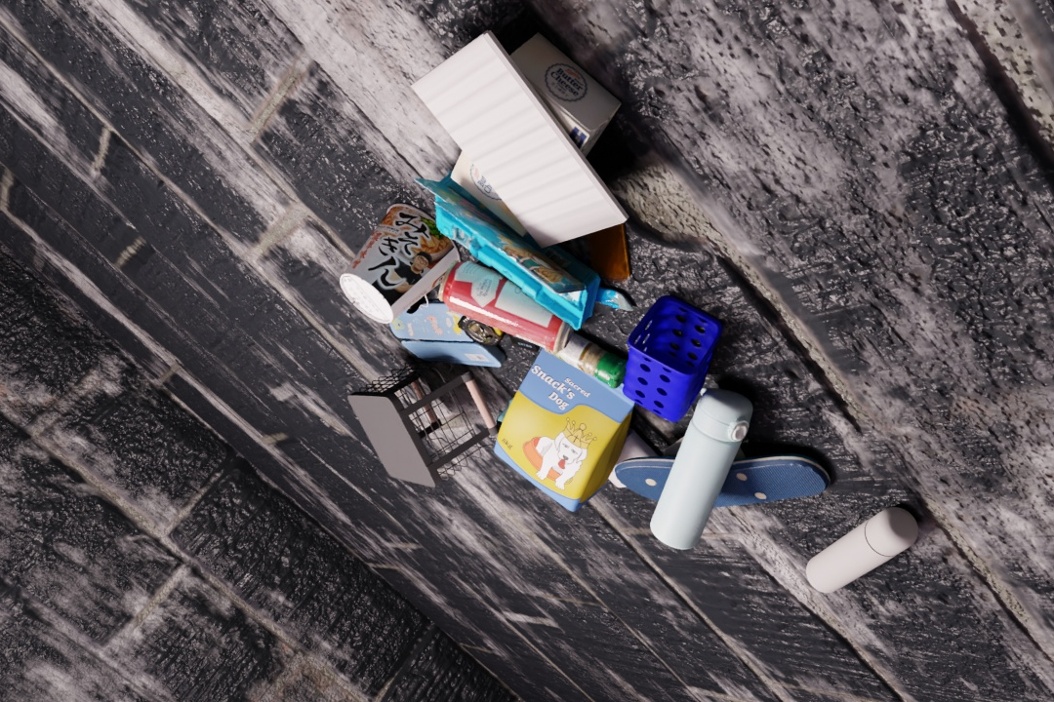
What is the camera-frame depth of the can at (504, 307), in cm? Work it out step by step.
Edge pixels: (444, 277), (569, 328)
Actual span across the view ≈ 16.8 cm
Span in pixels = √((569 - 444)² + (328 - 277)²) = 135 px
Focal length ≈ 900 px
Distance from the camera = focal length · actual span / span in pixels = 900 · 16.8 / 135 = 112.0 cm
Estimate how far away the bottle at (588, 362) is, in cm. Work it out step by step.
Edge pixels: (556, 341), (624, 376)
Actual span across the view ≈ 9.9 cm
Span in pixels = √((624 - 556)² + (376 - 341)²) = 76 px
Distance from the camera = focal length · actual span / span in pixels = 900 · 9.9 / 76 = 117.2 cm
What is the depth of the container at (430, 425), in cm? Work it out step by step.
Edge pixels: (374, 450), (482, 392)
Actual span across the view ≈ 19.9 cm
Span in pixels = √((482 - 374)² + (450 - 392)²) = 123 px
Distance from the camera = focal length · actual span / span in pixels = 900 · 19.9 / 123 = 145.6 cm
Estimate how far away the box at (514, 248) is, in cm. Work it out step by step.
Edge pixels: (417, 181), (594, 306)
Actual span across the view ≈ 24.7 cm
Span in pixels = √((594 - 417)² + (306 - 181)²) = 217 px
Distance from the camera = focal length · actual span / span in pixels = 900 · 24.7 / 217 = 102.4 cm
